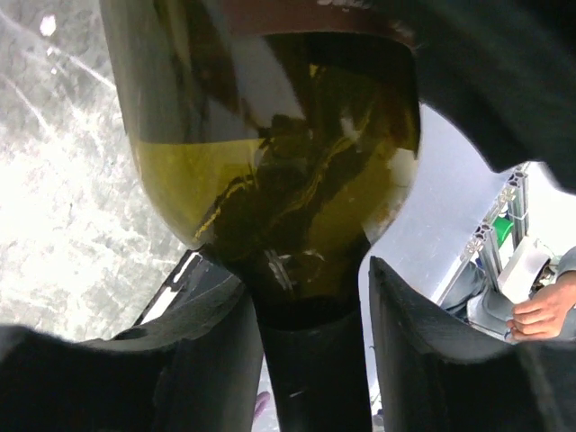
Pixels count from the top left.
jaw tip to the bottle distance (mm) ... 86
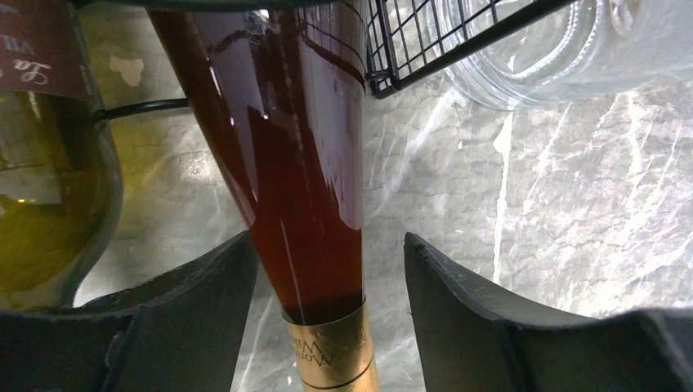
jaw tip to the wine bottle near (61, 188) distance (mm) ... 92
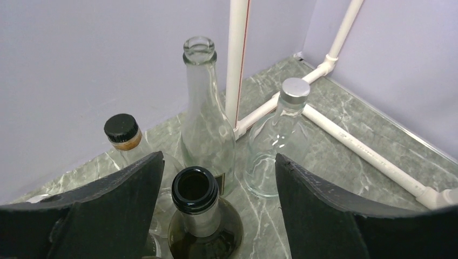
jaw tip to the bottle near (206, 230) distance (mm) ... 62
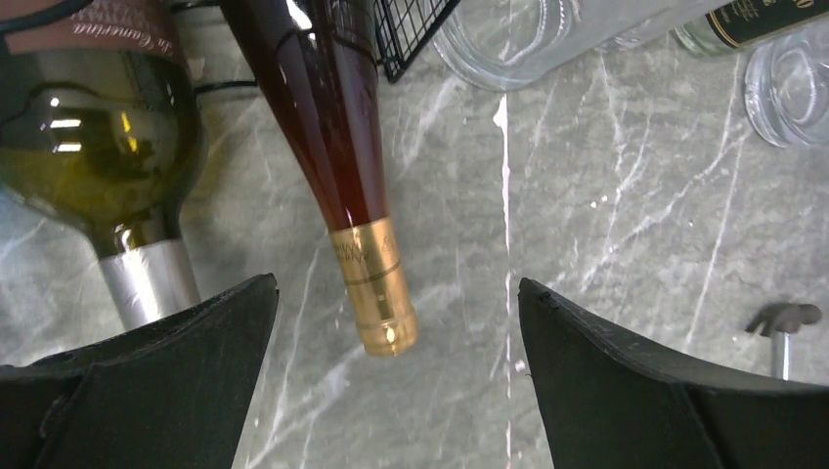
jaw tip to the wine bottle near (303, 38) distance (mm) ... 107
